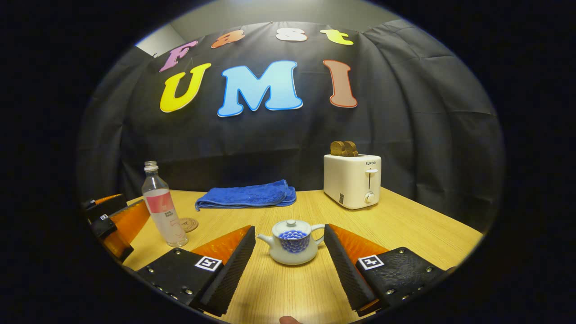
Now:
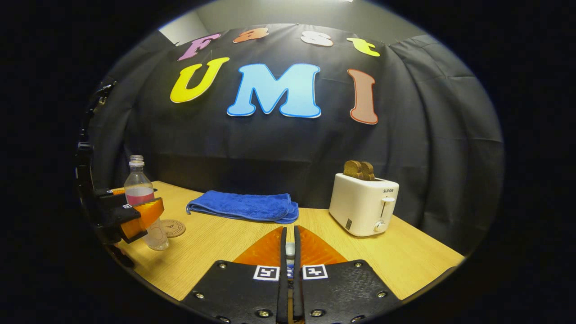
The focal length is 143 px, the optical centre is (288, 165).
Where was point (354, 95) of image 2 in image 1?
[332, 83]
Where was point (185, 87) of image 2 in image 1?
[173, 96]
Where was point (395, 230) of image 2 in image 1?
[387, 201]
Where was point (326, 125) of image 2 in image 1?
[309, 113]
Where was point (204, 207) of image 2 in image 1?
[212, 202]
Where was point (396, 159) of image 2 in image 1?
[380, 136]
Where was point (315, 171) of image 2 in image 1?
[305, 157]
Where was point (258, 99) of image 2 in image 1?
[245, 98]
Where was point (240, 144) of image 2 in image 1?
[233, 141]
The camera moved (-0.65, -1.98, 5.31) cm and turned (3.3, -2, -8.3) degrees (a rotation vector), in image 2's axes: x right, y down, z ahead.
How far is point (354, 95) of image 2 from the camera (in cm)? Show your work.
Same point in image 1: (332, 83)
Lens distortion: too large to triangulate
Estimated depth: about 48.9 cm
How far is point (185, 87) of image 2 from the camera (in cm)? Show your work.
Same point in image 1: (173, 96)
Lens distortion: too large to triangulate
Estimated depth: about 44.4 cm
